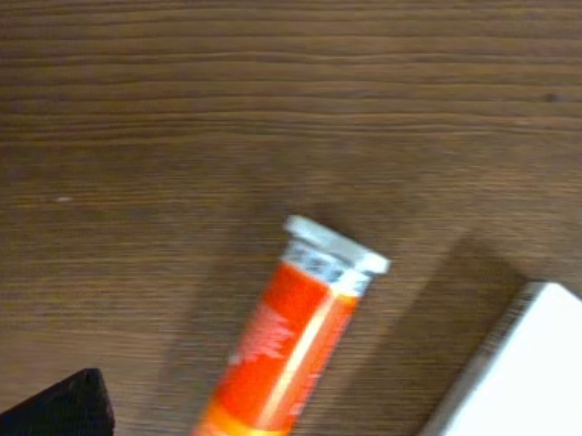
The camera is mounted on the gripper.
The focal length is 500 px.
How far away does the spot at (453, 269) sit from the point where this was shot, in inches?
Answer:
6.9 inches
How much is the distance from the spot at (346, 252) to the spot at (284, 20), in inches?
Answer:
4.0 inches
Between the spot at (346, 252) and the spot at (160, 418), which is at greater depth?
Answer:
the spot at (160, 418)
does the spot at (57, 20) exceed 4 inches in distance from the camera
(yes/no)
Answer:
yes
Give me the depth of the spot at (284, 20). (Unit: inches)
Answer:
7.8 inches
